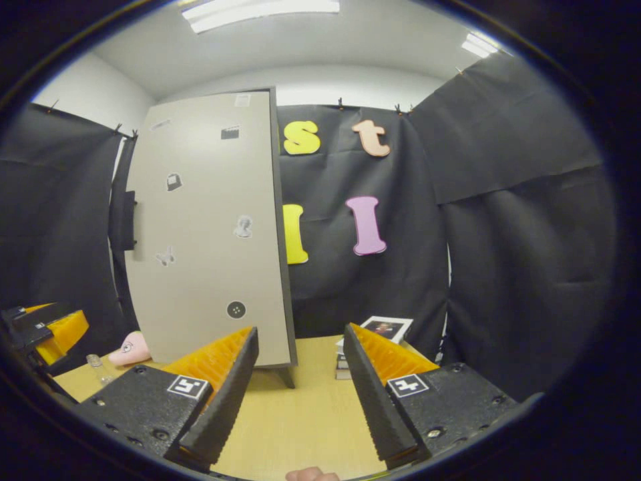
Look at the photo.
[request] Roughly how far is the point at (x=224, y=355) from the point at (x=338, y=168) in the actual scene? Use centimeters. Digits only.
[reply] 95.7
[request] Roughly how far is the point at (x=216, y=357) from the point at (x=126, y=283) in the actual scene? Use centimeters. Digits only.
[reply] 111.3
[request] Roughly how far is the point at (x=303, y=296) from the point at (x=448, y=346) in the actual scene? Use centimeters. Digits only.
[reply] 84.9
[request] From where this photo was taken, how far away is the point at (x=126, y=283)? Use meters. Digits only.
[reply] 0.712
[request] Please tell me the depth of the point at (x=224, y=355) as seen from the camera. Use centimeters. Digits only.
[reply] 9.3
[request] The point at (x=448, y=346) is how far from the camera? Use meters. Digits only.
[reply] 0.851
